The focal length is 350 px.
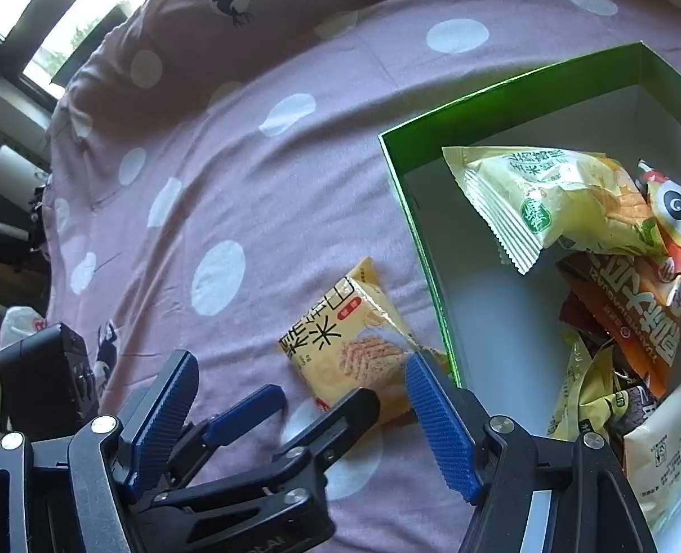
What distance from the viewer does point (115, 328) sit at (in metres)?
0.33

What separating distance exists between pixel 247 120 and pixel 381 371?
13.21 inches

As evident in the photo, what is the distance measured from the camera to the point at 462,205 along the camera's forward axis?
0.21m

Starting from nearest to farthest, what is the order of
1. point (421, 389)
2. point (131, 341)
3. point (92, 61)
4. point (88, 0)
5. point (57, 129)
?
point (421, 389)
point (131, 341)
point (92, 61)
point (57, 129)
point (88, 0)

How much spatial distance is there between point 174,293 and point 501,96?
0.32 meters

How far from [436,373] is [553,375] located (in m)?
0.10

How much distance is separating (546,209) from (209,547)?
14.8 centimetres

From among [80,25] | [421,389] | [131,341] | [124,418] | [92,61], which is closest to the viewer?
[124,418]

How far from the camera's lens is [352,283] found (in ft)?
0.65

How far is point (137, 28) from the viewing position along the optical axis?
393mm

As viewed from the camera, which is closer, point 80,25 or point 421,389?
point 421,389

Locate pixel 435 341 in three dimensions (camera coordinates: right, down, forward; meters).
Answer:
(0.055, 0.037, 0.191)

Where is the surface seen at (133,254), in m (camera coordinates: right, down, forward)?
(-0.254, -0.025, 0.374)

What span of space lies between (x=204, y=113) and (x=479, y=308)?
0.46 meters

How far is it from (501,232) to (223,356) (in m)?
0.22

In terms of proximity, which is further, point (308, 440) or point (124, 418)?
point (308, 440)

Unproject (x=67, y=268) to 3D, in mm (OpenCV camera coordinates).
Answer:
(-439, -8, 437)

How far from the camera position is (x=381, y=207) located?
0.802 ft

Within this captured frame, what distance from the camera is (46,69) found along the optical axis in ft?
2.61

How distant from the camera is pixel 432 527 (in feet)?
0.47

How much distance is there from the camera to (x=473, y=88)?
238 millimetres

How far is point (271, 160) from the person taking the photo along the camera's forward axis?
320 millimetres

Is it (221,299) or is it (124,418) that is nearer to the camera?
(124,418)
